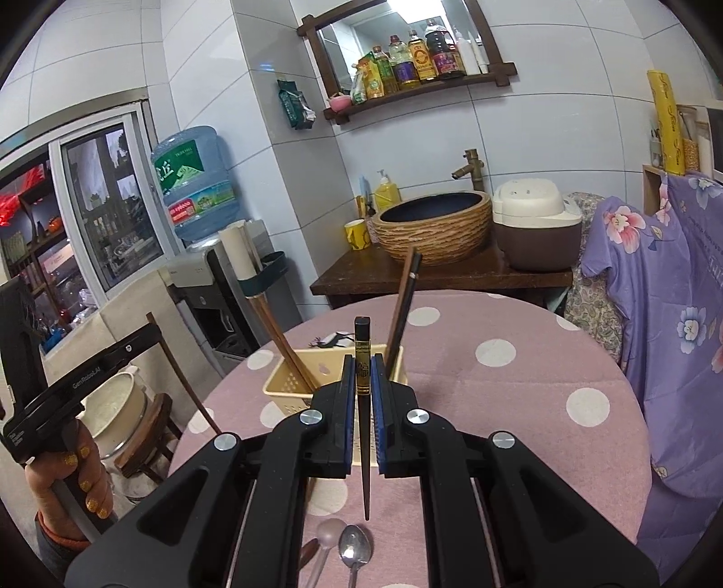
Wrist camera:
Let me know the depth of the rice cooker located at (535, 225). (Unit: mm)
It's roughly 504 mm from the lens.
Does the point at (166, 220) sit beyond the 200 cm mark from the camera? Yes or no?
No
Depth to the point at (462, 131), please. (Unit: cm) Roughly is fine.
Its depth is about 87 cm.
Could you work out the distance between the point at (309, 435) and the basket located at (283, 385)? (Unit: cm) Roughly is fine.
Somewhere around 24 cm.
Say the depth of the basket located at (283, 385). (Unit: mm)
Somewhere near 297 mm.
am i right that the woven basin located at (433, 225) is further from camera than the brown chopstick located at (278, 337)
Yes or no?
Yes
